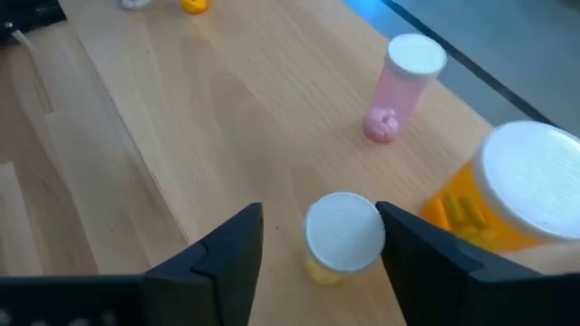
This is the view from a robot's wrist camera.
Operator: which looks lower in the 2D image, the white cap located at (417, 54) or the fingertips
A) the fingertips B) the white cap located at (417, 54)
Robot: A)
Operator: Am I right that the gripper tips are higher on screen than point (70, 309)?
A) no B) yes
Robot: B)
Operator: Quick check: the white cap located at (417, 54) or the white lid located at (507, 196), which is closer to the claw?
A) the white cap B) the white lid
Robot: B)
